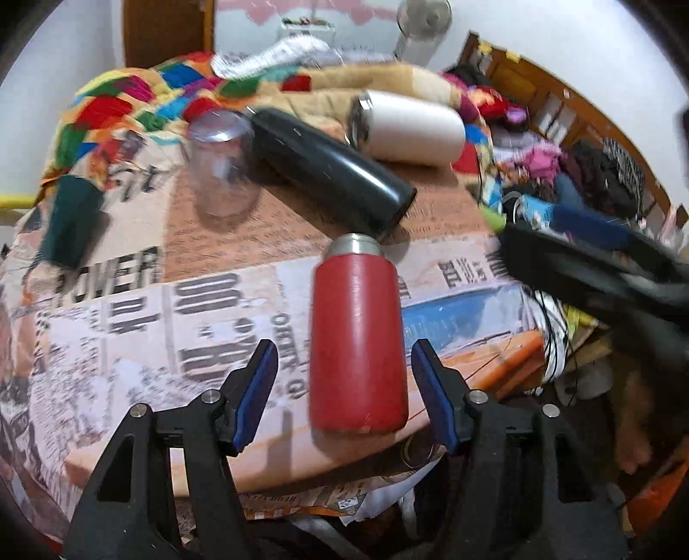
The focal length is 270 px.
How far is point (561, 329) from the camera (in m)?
0.42
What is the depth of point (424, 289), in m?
0.23
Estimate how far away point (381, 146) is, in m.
0.27
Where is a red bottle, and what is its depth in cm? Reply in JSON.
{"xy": [357, 366], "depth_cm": 13.0}
